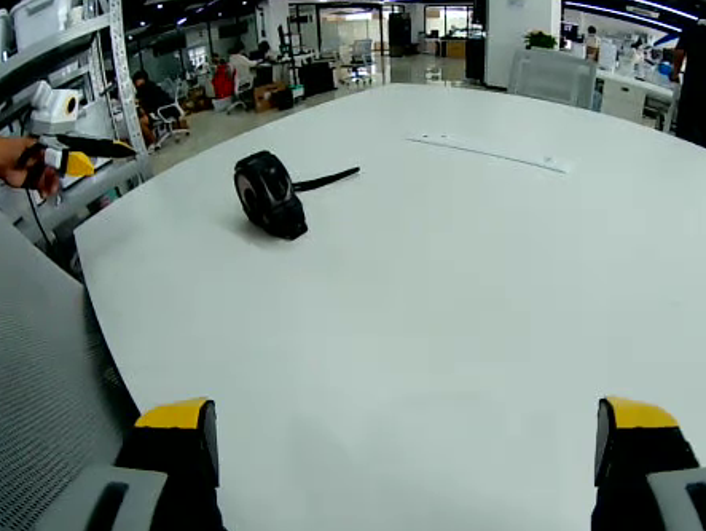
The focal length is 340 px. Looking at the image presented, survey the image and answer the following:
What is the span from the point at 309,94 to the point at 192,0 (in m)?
3.394

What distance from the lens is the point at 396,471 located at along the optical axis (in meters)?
0.169

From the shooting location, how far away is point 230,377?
0.237 meters

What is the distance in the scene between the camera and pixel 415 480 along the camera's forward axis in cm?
16.2

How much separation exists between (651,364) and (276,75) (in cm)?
531.2

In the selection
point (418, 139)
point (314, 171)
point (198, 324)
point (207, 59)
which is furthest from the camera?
point (207, 59)

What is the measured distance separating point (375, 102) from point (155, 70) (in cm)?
659.1

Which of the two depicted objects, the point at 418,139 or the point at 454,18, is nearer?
the point at 418,139

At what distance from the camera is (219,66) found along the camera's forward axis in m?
4.288

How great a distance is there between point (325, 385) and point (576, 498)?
17.9 cm

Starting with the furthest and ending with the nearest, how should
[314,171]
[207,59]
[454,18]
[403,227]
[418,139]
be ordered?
[207,59] > [454,18] > [418,139] > [314,171] > [403,227]

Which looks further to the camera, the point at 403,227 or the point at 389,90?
the point at 389,90

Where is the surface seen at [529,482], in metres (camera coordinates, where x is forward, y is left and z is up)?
(0.145, -0.095, -0.128)

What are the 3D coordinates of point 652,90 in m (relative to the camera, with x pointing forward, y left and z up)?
(1.759, -2.549, 1.541)

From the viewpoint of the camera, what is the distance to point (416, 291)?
284mm

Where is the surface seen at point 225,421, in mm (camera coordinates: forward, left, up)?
(207, 92, -108)

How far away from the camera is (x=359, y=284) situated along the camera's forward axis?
0.300 metres

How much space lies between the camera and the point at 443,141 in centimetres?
56.8

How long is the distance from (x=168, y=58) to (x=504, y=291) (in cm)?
737.1

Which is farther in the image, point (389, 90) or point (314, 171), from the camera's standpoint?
point (389, 90)

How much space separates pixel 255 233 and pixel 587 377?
0.365m

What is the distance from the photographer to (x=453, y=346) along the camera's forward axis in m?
0.233

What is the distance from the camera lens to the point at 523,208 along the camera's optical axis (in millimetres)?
367
